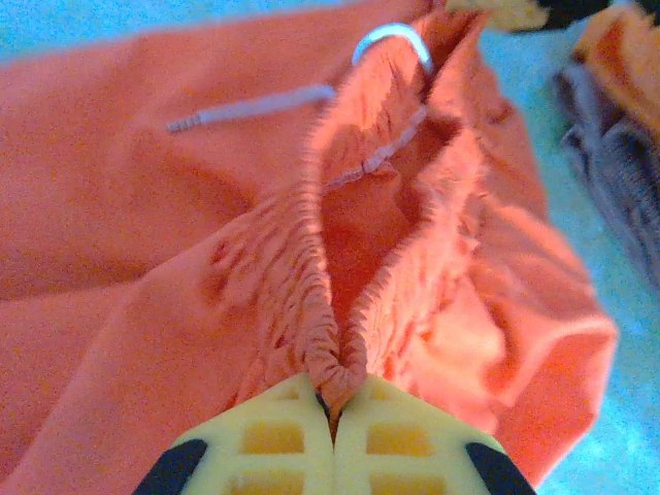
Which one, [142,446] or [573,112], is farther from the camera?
[573,112]

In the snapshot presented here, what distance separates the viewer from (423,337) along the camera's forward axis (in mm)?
154

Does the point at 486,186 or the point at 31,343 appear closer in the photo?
the point at 31,343

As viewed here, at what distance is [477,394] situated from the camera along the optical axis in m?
0.181

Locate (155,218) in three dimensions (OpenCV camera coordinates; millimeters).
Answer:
(-89, -15, 204)

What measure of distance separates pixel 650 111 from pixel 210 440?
0.333m

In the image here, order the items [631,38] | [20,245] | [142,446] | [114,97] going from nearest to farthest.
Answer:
[142,446]
[20,245]
[114,97]
[631,38]

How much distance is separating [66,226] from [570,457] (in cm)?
29.9

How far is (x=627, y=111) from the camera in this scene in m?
0.288

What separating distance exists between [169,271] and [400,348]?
10.2cm

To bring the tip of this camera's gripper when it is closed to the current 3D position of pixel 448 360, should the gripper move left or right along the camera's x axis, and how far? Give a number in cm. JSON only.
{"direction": "right", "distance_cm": 4.7}

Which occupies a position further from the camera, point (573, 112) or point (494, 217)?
point (573, 112)

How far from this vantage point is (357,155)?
21.0 centimetres

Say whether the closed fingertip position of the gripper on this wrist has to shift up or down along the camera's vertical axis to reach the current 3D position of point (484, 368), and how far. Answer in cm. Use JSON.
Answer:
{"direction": "down", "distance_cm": 2.3}

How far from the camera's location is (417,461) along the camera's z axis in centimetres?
5.8

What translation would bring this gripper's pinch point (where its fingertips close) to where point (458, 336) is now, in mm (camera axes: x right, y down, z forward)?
(50, 6, 66)

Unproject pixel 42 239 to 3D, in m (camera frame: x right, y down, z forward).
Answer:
(-0.135, -0.004, 0.189)

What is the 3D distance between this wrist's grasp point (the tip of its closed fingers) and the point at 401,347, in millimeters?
56

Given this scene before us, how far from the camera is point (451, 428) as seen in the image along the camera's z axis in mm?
67

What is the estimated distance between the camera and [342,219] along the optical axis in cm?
21.1

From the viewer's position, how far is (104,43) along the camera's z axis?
0.755 feet

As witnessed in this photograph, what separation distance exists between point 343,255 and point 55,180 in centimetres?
14.8

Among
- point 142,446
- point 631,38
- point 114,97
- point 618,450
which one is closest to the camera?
point 142,446

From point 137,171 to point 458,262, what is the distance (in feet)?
0.539

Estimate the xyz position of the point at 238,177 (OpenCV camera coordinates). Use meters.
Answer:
(-0.048, -0.037, 0.215)

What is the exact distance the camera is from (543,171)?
29.2 centimetres

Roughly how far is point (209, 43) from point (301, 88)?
2.43 inches
